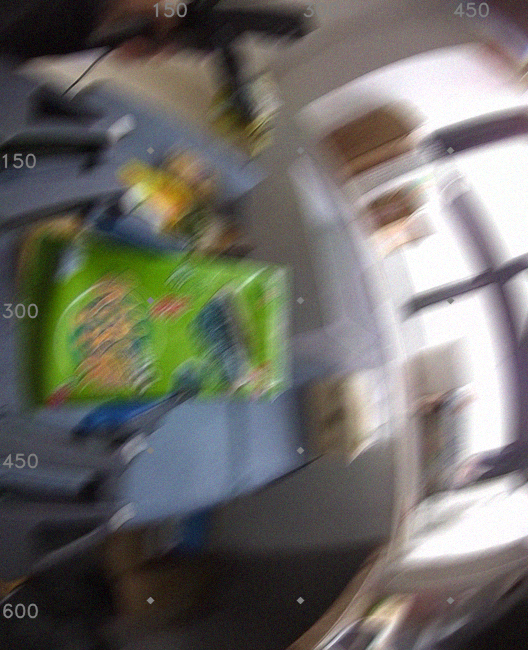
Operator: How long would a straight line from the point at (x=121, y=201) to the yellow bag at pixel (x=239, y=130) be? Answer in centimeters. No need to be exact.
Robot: 20 centimeters
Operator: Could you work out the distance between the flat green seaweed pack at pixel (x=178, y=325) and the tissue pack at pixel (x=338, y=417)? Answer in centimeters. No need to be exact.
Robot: 33 centimeters
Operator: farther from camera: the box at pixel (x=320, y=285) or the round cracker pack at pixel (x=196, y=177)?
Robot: the round cracker pack
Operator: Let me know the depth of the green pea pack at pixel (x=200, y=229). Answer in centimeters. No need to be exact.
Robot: 25 centimeters
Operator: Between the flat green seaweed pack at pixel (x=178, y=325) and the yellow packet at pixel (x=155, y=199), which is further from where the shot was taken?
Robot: the yellow packet
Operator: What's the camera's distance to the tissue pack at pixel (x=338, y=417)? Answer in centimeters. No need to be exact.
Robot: 34 centimeters
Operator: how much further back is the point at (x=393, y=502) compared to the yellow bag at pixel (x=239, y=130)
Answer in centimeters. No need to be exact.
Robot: 14 centimeters
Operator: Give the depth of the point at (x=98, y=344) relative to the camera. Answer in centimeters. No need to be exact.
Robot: 9 centimeters
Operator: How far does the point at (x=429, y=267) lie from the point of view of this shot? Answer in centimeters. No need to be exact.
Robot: 85 centimeters
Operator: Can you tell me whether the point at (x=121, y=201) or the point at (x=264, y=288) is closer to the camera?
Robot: the point at (x=121, y=201)
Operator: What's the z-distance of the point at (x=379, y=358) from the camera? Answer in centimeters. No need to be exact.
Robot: 44 centimeters
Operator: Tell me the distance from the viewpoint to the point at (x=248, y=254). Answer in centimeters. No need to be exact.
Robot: 35 centimeters
